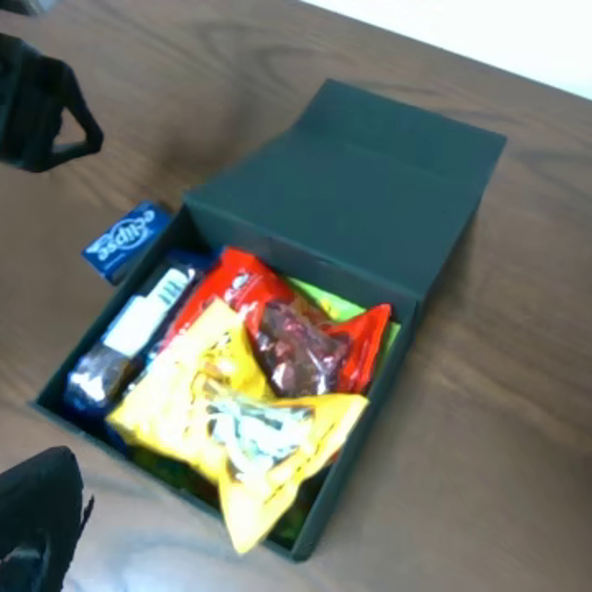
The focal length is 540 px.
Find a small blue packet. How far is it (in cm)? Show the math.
Position in the image: (112, 252)
Opposite edges: (97, 271), (160, 207)
Size in pixels = sqrt((160 - 97)^2 + (271 - 207)^2) = 90 px
Actual size: about 7.9 cm
Depth = focal length * actual size / size in pixels = 540 * 7.9 / 90 = 47.4 cm
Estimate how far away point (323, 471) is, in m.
0.34
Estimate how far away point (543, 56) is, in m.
0.56
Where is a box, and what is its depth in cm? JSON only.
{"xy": [349, 203], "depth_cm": 45.1}
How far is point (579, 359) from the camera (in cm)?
42.3
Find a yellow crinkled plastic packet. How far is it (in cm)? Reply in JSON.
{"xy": [203, 413], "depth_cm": 34.3}
